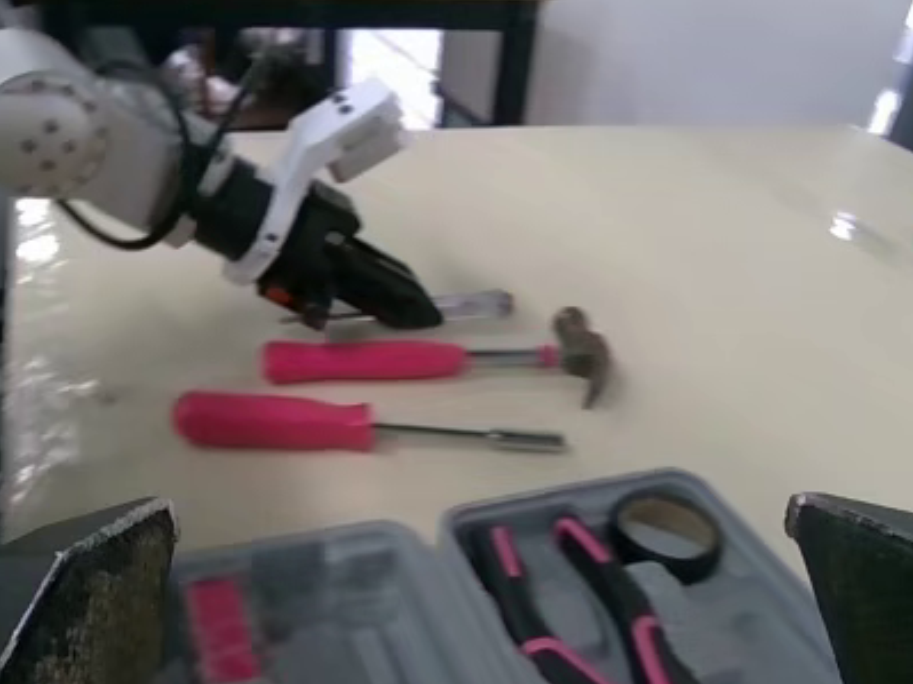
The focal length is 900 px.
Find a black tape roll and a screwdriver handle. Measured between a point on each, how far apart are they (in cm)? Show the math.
Black tape roll: at (655, 527), depth ≈ 35.3 cm
Screwdriver handle: at (289, 362), depth ≈ 43.3 cm
Gap across the image ≈ 17.2 cm
Depth gap = 43.3 - 35.3 = 8.0 cm
Straight-line distance = √(gap across the image² + depth gap²) = √(17.2² + 8.0²) = 19.0 cm
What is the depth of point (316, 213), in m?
0.440
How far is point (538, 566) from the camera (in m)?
0.332
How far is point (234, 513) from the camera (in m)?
0.358
